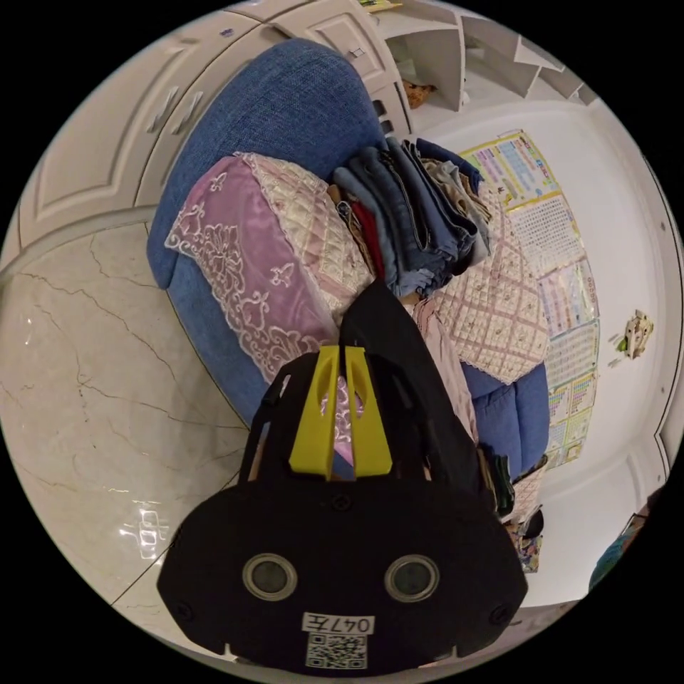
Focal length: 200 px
From the viewpoint of this photo, the point at 216,473 is 73.9cm away.
In the depth comparison of the point at 488,270 and the point at 254,230, the closer one is the point at 254,230.
Between the point at 216,473 and the point at 328,259, the distance is 103.6cm.
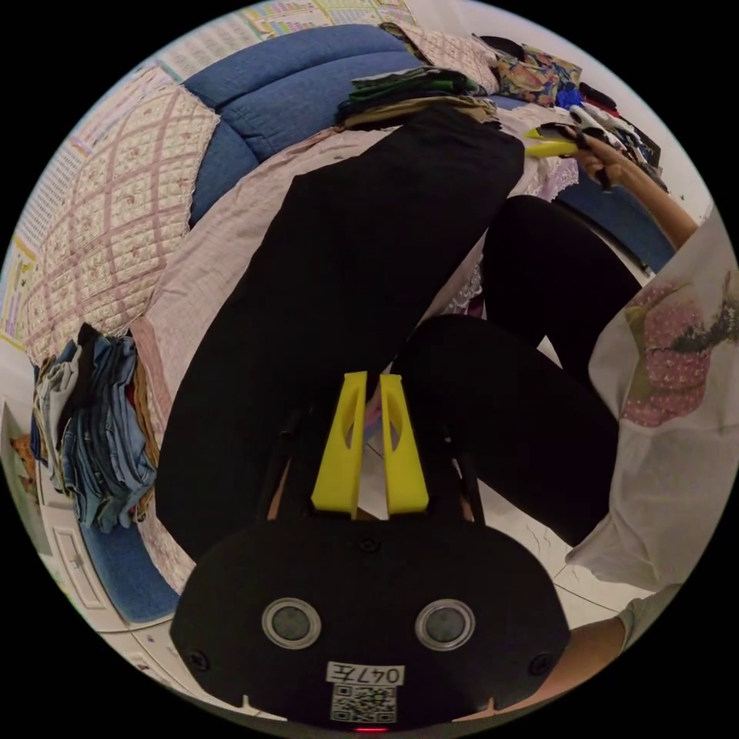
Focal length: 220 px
From the viewpoint of this photo, the point at 416,269 is 26.6cm away.
In the depth comparison of the point at 422,269 and the point at 194,277, the closer one is the point at 422,269.
Between the point at 423,212 and the point at 422,269, the distance is 9.6cm.
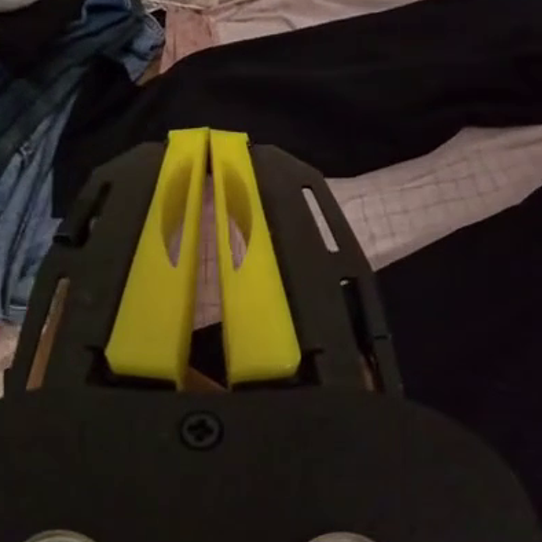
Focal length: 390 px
From the viewpoint of this photo, the point at 174,102 is 51.8cm away.
Between the point at 517,2 and the point at 284,114, the distance is 49.3cm.
